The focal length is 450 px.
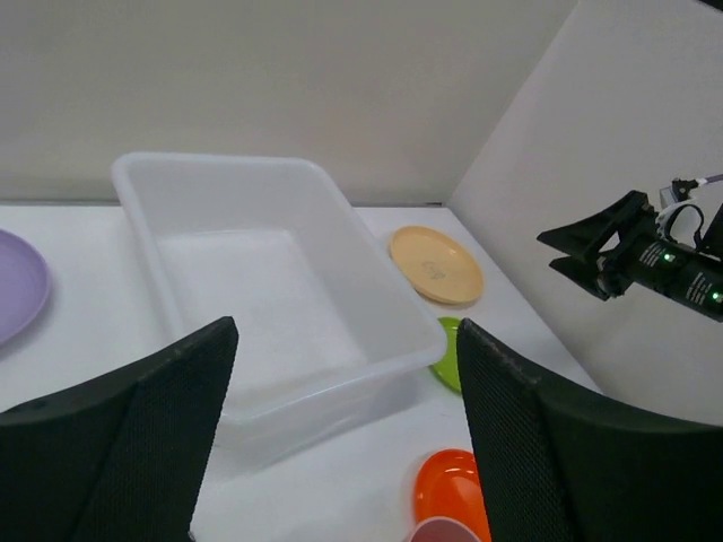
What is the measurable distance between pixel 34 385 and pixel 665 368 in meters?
0.902

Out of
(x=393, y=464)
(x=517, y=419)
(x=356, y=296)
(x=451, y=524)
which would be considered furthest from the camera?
(x=356, y=296)

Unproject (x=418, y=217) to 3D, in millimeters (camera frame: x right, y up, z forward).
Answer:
(126, 128, 985)

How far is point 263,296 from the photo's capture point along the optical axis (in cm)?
64.1

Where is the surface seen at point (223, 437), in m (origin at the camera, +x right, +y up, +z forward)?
(-0.149, -0.175, 0.474)

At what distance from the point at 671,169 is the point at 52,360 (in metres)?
0.913

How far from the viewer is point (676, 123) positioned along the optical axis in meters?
0.711

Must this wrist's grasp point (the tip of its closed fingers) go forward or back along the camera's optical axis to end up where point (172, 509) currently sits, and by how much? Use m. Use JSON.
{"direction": "back", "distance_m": 0.049}

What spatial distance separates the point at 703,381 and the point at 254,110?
32.70 inches

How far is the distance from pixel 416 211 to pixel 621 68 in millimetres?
460

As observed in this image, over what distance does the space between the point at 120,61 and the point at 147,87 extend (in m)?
0.044

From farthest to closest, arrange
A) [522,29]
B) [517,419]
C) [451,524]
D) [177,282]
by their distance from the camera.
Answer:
[522,29] > [177,282] > [451,524] > [517,419]

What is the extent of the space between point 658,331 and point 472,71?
1.866 ft

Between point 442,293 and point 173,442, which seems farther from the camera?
point 442,293

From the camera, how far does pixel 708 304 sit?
1.457 ft

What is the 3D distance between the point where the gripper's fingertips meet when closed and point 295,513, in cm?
38.9

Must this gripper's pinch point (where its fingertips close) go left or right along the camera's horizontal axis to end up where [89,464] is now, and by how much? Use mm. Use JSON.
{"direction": "left", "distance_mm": 37}

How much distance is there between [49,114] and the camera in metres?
0.548

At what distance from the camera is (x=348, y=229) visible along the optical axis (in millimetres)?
655

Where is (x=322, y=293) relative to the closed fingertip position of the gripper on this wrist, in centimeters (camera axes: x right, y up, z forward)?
(-5.5, -1.1, 54.5)

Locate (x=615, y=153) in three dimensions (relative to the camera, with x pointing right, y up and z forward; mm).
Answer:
(454, 219, 788)

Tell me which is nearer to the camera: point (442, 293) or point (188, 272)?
point (188, 272)

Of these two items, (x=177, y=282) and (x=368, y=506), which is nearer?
(x=368, y=506)

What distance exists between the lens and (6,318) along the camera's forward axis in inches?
18.58

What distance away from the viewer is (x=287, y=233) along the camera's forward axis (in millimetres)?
754

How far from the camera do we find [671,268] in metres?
0.475

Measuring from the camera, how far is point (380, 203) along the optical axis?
0.997 meters
